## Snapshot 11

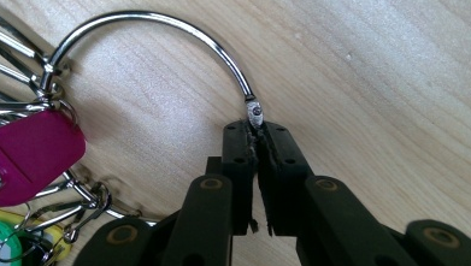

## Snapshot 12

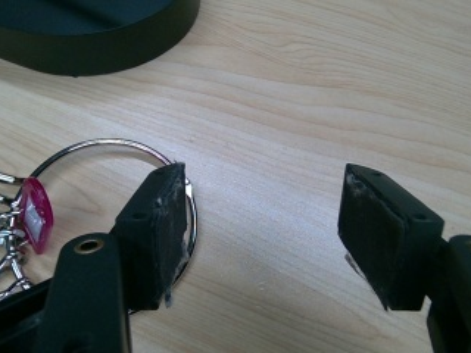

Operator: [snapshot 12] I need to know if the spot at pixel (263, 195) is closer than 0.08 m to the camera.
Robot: nope
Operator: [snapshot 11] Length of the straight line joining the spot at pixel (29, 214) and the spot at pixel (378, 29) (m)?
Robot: 0.167 m
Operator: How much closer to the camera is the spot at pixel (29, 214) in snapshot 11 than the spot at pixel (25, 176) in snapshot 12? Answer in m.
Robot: 0.043 m
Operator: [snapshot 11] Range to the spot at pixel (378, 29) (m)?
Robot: 0.093 m
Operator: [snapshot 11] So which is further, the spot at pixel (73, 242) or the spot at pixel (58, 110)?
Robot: the spot at pixel (73, 242)
